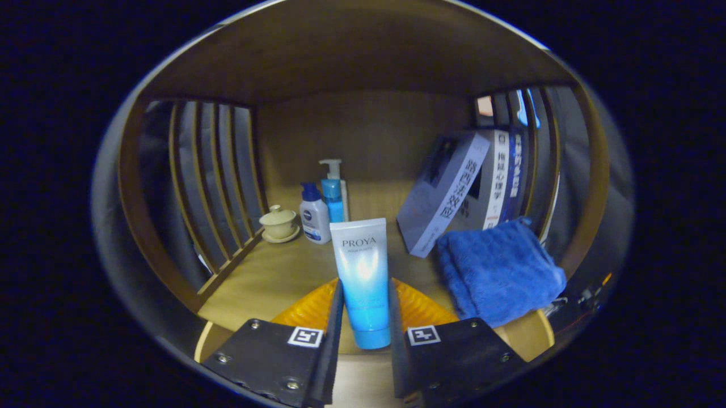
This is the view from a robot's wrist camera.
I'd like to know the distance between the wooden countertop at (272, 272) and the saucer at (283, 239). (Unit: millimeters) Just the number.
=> 101
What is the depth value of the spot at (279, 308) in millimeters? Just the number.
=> 200
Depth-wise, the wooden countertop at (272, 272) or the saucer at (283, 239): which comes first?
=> wooden countertop
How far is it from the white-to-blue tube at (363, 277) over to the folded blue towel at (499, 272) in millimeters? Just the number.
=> 172
